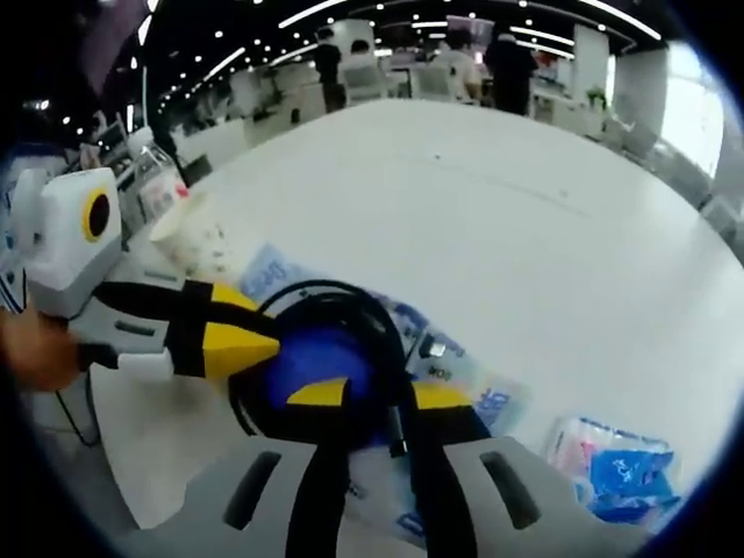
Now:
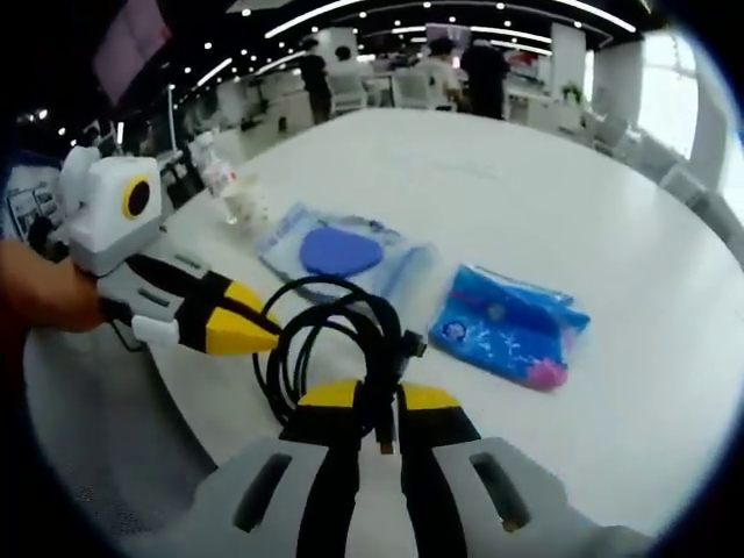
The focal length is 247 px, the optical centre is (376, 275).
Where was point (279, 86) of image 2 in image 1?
[294, 77]
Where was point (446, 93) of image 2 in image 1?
[468, 90]
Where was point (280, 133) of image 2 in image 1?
[292, 124]
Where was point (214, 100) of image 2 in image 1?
[227, 90]
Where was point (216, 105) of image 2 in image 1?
[229, 94]
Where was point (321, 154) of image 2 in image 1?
[324, 150]
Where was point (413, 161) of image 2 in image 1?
[456, 169]
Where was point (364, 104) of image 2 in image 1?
[381, 96]
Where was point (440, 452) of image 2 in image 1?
on the gripper
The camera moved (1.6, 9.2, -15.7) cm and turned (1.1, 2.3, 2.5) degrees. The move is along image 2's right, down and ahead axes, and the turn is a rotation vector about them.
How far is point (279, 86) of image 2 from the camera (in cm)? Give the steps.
In image 1: (294, 77)
Lens distortion: too large to triangulate
Depth ~ 380.0 cm
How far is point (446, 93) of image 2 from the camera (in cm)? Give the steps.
In image 1: (468, 90)
Lens distortion: too large to triangulate
Depth ~ 196.9 cm
